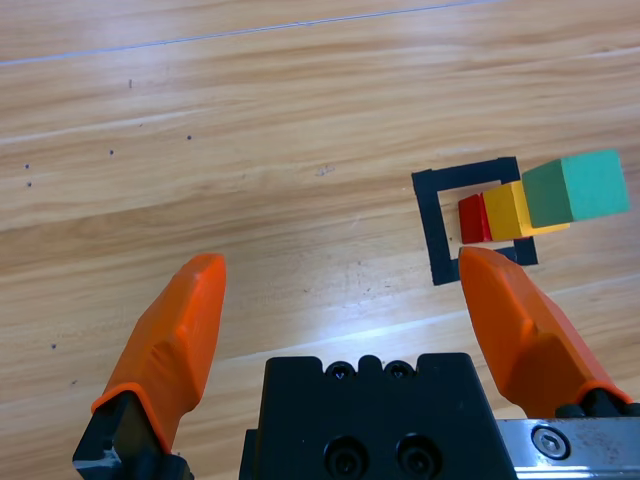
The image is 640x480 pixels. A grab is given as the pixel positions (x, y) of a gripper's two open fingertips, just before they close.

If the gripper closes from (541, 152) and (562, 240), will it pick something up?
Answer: Yes

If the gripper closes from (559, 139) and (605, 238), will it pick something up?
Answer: Yes

